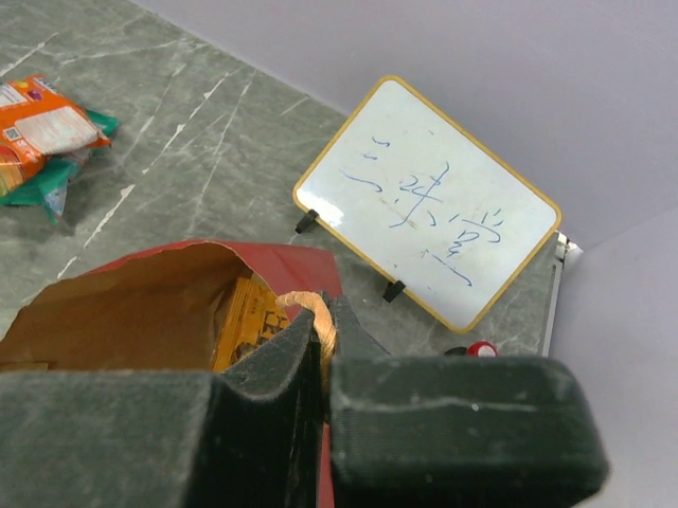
I'm wondering whether the small whiteboard @ (404,185) is less wide than 10 inches. Write 1 for yes and 0 for no.
1
From the image, estimate how long the small whiteboard @ (404,185) really is.
11.7 inches
Estimate the distance between the camera and the small whiteboard @ (404,185).
21.3 inches
What's the distance to the orange snack packet @ (43,124) from the camera position?
17.9 inches
Can you measure the small whiteboard @ (404,185) to the orange snack packet @ (43,124)?
16.6 inches
